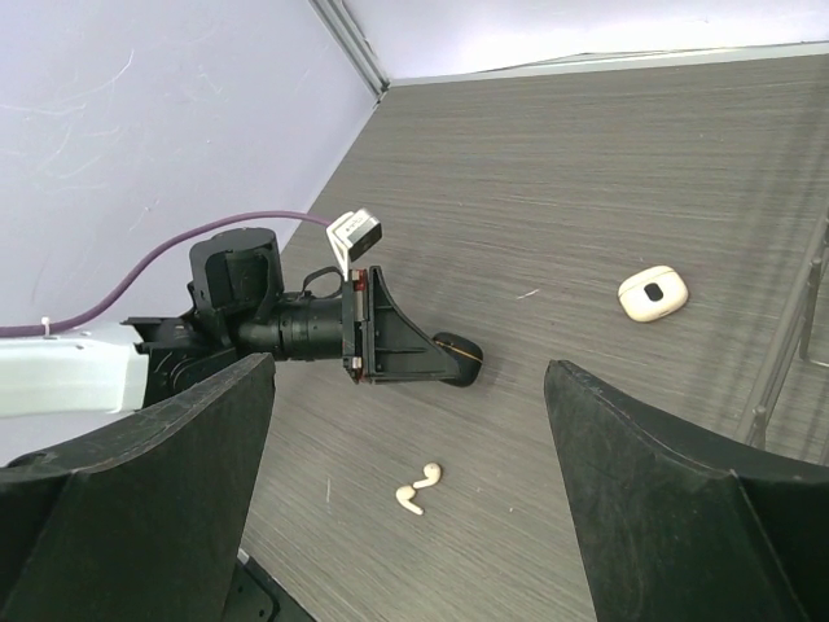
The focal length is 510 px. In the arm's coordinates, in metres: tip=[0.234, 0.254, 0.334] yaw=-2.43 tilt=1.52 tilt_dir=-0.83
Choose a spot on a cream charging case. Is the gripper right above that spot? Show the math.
Cream charging case: pixel (654, 292)
Where the gripper would land: (622, 557)
Error right in the picture ≈ 0.077 m
Error up in the picture ≈ 0.198 m
Picture right, in the arm's axes = (cos(yaw), sin(yaw)) = (cos(-2.43), sin(-2.43)) = (-0.757, -0.653)
Picture up, in the arm's axes = (-sin(yaw), cos(yaw)) = (0.653, -0.757)
Move = error right × picture right + error up × picture up = 0.077 × (-0.757, -0.653) + 0.198 × (0.653, -0.757) = (0.071, -0.200) m
New position = tip + move = (0.234, 0.254) + (0.071, -0.200) = (0.305, 0.054) m
Length of the move = √(0.071² + (-0.200)²) = 0.212 m
Lined up (within 0.02 m)? 0.212 ≥ 0.02, so no
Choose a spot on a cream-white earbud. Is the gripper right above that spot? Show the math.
Cream-white earbud: pixel (433, 472)
Where the gripper would land: (622, 557)
Error right in the picture ≈ -0.149 m
Error up in the picture ≈ 0.084 m
Picture right, in the arm's axes = (cos(yaw), sin(yaw)) = (cos(-2.43), sin(-2.43)) = (-0.757, -0.653)
Picture up, in the arm's axes = (-sin(yaw), cos(yaw)) = (0.653, -0.757)
Move = error right × picture right + error up × picture up = -0.149 × (-0.757, -0.653) + 0.084 × (0.653, -0.757) = (0.168, 0.034) m
New position = tip + move = (0.234, 0.254) + (0.168, 0.034) = (0.402, 0.288) m
Length of the move = √(0.168² + 0.034²) = 0.171 m
Lined up (within 0.02 m)? 0.171 ≥ 0.02, so no
